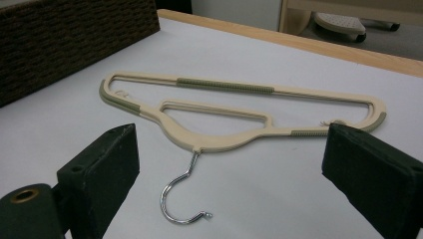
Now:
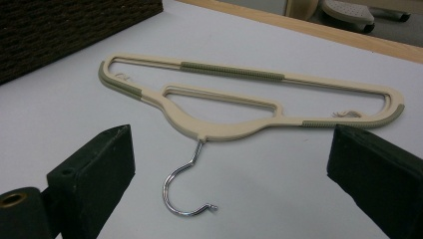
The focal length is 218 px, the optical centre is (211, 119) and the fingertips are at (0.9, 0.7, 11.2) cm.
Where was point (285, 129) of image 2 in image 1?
[276, 139]
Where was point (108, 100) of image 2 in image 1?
[108, 116]
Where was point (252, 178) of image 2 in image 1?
[246, 186]
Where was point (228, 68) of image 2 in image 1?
[222, 83]
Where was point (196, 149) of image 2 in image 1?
[192, 161]
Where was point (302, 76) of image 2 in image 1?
[291, 88]
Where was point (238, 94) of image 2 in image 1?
[231, 107]
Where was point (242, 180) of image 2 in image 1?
[236, 188]
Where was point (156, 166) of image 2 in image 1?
[154, 178]
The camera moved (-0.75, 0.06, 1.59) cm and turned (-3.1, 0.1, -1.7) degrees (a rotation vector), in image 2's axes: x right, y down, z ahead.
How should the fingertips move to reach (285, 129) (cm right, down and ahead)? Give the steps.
In image 1: (276, 139)
Lens distortion: small, but the parallax is too slight for a reliable depth
Depth by eye ≈ 24.1 cm
Right of the camera ≈ 8.3 cm
Down from the camera ≈ 1.2 cm
Offset = (right, down, depth) - fingertips = (8.3, 1.2, 24.1) - (0.9, 0.7, 11.2) = (7.4, 0.5, 12.9) cm
Would the fingertips close on that exact spot? no
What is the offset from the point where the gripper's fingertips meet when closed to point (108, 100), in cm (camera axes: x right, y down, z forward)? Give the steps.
In image 1: (108, 116)
Lens distortion: small
Corrected for the turn = (108, 116) rotated by (3.1, -0.1, 1.7) degrees = (108, 101)
Disparity in y = 101 - 100 = 1 px, too small to triangulate
Depth by eye ≈ 29.5 cm
Right of the camera = (x - centre x) · depth / focal length = (108 - 211) · 29.5 / 218 = -13.9 cm
Down from the camera = (y - centre y) · depth / focal length = (100 - 119) · 29.5 / 218 = -2.6 cm
Offset = (right, down, depth) - fingertips = (-13.9, -2.6, 29.5) - (0.9, 0.7, 11.2) = (-14.8, -3.3, 18.3) cm
Would the fingertips close on that exact spot? no
